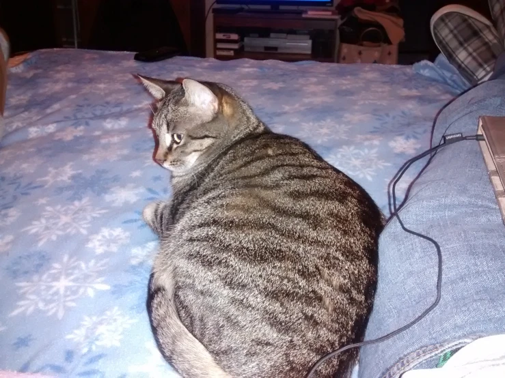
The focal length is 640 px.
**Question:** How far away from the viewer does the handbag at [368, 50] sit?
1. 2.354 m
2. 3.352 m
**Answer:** 2

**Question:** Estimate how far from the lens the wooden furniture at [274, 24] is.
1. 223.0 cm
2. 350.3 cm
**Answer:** 2

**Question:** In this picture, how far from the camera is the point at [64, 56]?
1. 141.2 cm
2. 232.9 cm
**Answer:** 2

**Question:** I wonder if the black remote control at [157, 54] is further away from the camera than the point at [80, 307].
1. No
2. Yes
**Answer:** 2

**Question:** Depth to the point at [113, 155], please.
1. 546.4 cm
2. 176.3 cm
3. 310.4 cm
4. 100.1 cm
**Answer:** 2

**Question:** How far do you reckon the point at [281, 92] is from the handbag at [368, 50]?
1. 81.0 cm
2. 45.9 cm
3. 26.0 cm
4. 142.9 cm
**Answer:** 4

